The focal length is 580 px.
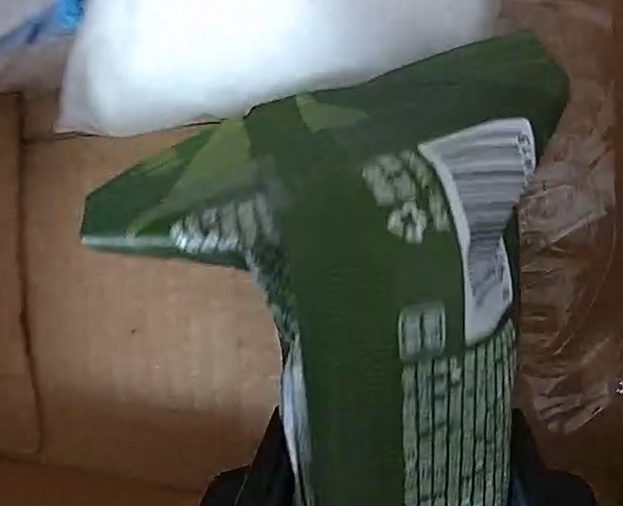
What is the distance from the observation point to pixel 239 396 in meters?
0.177

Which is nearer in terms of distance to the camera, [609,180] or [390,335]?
[390,335]

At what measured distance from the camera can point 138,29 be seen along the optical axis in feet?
0.339

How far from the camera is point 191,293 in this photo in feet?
0.576

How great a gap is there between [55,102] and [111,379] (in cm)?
9.5

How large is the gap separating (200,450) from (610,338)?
0.133 meters

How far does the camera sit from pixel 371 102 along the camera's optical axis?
90mm

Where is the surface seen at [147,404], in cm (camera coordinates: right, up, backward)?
(-5.6, -5.0, -18.5)

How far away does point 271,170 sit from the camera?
0.086 meters

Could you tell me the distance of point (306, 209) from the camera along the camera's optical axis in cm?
8.2

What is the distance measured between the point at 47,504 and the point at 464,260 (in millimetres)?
171

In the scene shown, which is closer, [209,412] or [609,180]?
[609,180]

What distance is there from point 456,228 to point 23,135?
0.164 metres

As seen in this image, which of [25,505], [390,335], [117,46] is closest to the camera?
[390,335]

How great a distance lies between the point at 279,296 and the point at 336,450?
0.086 ft

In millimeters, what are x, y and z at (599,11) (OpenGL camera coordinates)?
(77, 68, -137)

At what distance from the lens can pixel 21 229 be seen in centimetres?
19.0

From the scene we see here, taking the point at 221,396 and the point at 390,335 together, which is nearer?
the point at 390,335

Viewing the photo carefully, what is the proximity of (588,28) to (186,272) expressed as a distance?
13.7cm

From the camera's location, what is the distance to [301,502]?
0.301ft

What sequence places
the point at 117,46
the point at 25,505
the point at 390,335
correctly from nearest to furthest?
1. the point at 390,335
2. the point at 117,46
3. the point at 25,505

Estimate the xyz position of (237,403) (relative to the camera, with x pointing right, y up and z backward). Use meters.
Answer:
(-0.024, -0.047, -0.177)

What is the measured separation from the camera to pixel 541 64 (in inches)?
3.55
